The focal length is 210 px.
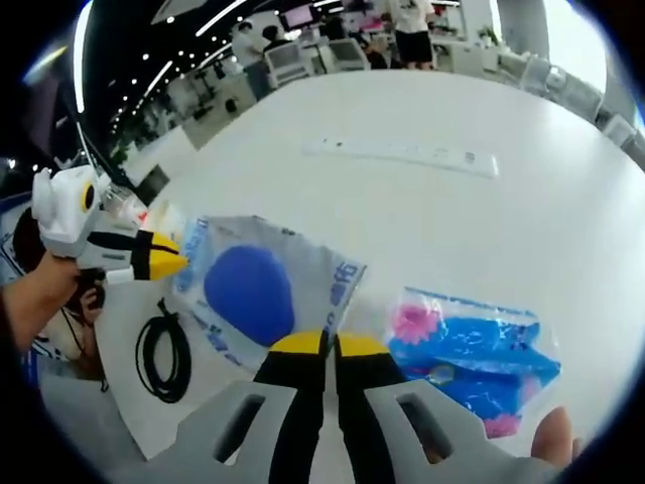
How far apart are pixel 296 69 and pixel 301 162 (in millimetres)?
2683

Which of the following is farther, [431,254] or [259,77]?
[259,77]

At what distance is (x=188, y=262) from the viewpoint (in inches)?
8.00

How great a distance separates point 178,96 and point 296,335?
545.0 centimetres

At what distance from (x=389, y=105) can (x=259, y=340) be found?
46.3 cm

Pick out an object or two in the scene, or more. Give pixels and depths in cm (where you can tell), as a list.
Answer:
- white power strip (403, 153): 26.3 cm
- pink flower (415, 323): 12.5 cm
- black cable coil (163, 355)

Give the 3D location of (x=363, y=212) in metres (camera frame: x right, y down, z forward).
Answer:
(0.038, -0.027, 0.223)

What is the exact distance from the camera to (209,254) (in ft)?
0.676

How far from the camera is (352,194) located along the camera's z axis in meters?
0.243

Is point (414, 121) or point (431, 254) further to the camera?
point (414, 121)

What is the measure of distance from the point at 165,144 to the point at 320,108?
1.734 m

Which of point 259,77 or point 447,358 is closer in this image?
point 447,358

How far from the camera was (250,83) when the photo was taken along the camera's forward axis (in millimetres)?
2641

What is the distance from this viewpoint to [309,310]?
0.137 m

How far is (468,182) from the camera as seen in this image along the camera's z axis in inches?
8.16

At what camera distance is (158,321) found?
195 mm

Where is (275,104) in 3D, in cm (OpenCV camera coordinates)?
(-16.9, -44.1, 59.3)

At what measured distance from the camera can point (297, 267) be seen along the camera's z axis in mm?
154
